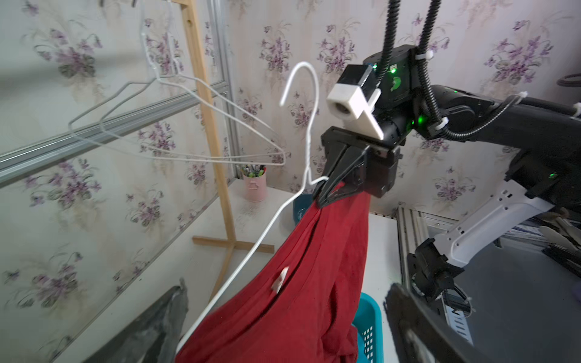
Find the distance between the spot at pixel [248, 179] and the camera. Measure in centimeters. A rough figure will do. Number only. 78
Find the distance between the spot at pixel [450, 294] and the camera. Measure in centimeters. A rough figure will do. Number only. 55
Find the distance between the spot at pixel [210, 33] and the camera. Measure in centimeters. A rough figure will do. Number only. 70
Find the distance between the spot at pixel [301, 257] and the camera. Measure in centimeters. A rough figure will do. Number only. 23
